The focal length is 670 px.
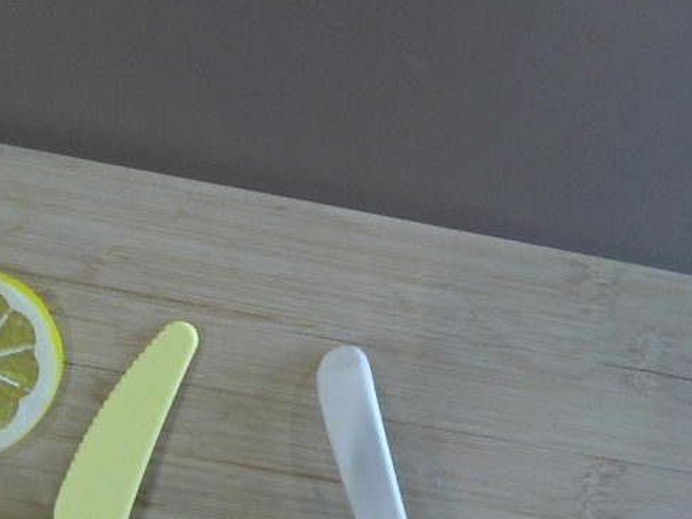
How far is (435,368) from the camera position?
0.21m

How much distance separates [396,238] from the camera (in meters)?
0.21

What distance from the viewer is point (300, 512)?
21.2 centimetres

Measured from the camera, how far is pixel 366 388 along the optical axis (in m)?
0.20

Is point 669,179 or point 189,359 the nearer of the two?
point 189,359

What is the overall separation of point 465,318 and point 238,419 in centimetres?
8.0

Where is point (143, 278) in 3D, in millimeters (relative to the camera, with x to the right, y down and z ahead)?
(-63, 6, 206)

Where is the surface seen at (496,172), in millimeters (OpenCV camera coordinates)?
(52, -30, 231)

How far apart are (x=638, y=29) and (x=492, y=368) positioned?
130 mm

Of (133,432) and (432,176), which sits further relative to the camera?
(432,176)

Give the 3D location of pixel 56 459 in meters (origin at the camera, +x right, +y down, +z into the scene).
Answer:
(-0.090, 0.062, 0.204)

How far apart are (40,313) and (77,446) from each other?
43mm

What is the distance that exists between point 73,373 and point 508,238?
149mm

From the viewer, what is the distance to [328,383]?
206 mm

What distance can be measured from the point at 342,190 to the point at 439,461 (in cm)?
9.5

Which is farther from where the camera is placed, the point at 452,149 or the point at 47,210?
the point at 452,149

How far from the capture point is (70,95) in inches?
8.56

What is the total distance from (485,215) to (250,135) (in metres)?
0.09

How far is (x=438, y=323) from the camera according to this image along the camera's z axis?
215 mm

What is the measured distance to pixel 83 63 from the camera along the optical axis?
218 millimetres

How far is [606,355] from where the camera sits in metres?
0.22
